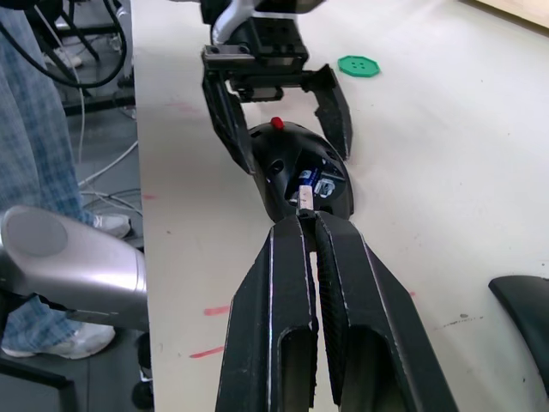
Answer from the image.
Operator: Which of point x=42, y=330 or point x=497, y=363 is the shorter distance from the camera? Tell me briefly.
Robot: Looks like point x=497, y=363.
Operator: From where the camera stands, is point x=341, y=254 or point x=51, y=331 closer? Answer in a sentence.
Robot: Point x=341, y=254 is closer.
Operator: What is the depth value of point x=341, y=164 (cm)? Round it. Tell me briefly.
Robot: 22 centimetres.
